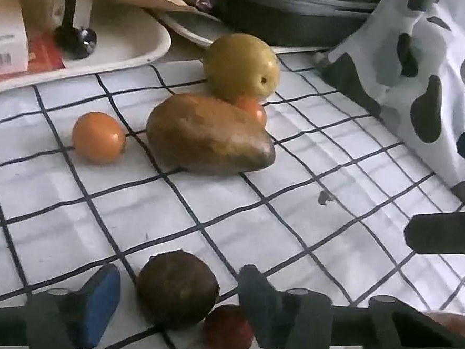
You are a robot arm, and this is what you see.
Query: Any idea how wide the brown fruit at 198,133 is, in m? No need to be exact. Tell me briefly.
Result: The width of the brown fruit at 198,133 is 0.04 m.
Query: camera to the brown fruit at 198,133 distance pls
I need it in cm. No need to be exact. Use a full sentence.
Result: Along the camera's viewing axis, the brown fruit at 198,133 is 21 cm out.
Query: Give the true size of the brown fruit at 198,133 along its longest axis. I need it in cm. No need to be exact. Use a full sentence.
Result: From one end to the other, the brown fruit at 198,133 is roughly 8 cm.
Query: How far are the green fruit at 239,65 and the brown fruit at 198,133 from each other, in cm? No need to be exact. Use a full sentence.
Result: The vector from the green fruit at 239,65 to the brown fruit at 198,133 has a length of 8 cm.
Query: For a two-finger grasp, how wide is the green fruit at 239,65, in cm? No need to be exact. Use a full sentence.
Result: To grasp the green fruit at 239,65, the gripper must open about 5 cm.
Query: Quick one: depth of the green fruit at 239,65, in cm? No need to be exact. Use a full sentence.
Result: Along the camera's viewing axis, the green fruit at 239,65 is 26 cm out.
